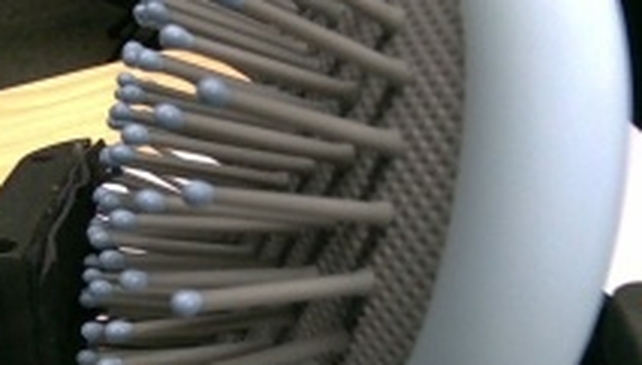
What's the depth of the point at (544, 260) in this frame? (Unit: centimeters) Maybe 6.5cm.
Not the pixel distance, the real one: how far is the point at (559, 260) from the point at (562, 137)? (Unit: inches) 0.5in or so.
